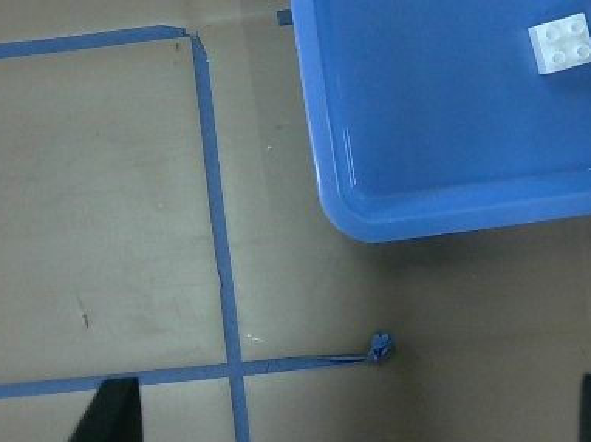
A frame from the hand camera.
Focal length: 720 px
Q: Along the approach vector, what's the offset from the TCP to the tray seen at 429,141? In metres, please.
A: I'd say 0.333 metres.
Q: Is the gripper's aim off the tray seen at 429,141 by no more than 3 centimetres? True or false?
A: false
